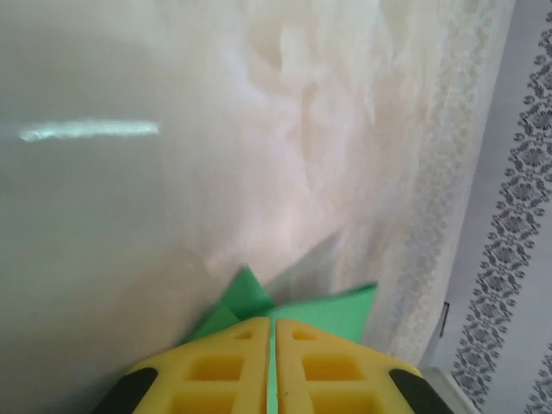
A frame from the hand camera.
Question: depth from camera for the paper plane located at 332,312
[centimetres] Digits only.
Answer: 13.7

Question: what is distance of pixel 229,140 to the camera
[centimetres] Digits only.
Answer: 7.4

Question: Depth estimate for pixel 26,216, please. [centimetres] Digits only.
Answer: 4.6

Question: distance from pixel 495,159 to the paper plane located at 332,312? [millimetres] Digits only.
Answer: 594

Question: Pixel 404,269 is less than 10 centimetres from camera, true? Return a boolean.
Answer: False

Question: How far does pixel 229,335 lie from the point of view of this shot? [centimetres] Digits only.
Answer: 7.9

